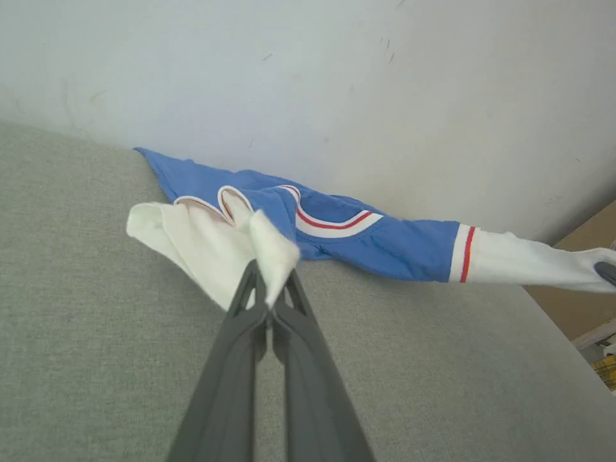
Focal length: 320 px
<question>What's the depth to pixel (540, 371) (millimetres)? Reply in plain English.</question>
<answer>Pixel (540, 371) has a depth from the camera of 424 millimetres.</answer>
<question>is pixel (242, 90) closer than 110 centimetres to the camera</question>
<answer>Yes</answer>
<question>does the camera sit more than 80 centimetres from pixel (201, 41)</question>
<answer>No</answer>
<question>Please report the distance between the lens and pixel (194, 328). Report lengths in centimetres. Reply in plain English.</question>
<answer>Measured from the camera, pixel (194, 328) is 21.2 centimetres away.</answer>
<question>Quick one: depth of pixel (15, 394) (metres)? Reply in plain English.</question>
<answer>The estimated depth of pixel (15, 394) from the camera is 0.140 metres.</answer>
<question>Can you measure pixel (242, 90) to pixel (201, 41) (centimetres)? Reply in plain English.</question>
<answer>Between pixel (242, 90) and pixel (201, 41), the distance is 8.3 centimetres.</answer>
